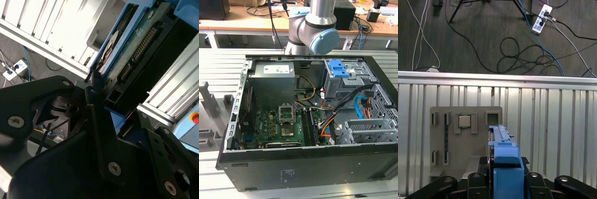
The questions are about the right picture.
Which of the square chip located at x=464, y=121 and the disk located at x=503, y=143 is at the greater distance from the camera?
=> square chip
Okay, the slatted table located at x=567, y=137 versus pixel x=552, y=66: which one's closer to the camera?
=> slatted table located at x=567, y=137
Is pixel x=531, y=7 in front of the grey fixture located at x=465, y=137, as seen from the camera?
=> No
When you look at this picture and think about how far things are from the camera, which would you say is nearer, pixel x=537, y=187 or pixel x=525, y=45?
=> pixel x=537, y=187
Could you estimate how far pixel x=595, y=28 is from the camera (m)? Leave out the unit.
=> 1.39
distance pixel x=537, y=187 and the grey fixture located at x=465, y=137
Measure in m. Leave out the unit.
=> 0.39
What's the camera depth reading for pixel x=453, y=28 (m)? Leave out the unit.
=> 1.33
What distance separates pixel x=475, y=9 from the camera (m)? Leave out the unit.
=> 1.34
